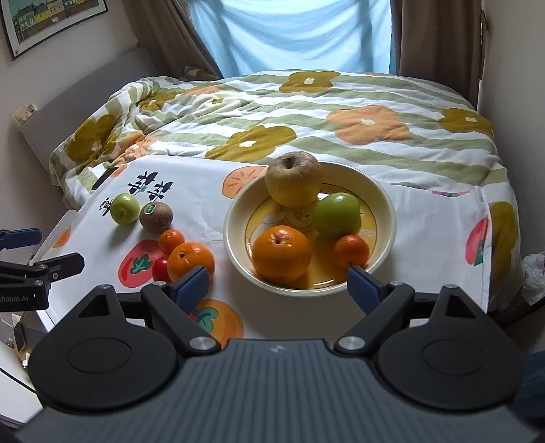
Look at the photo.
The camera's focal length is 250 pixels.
How broad is the apple at (294,176)?
A. 7 cm
B. 3 cm
C. 13 cm
A
please estimate depth for the bowl
A. 64 cm
B. 33 cm
B
nearer the camera? the tangerine at (281,253) or the apple at (294,176)
A. the apple
B. the tangerine
B
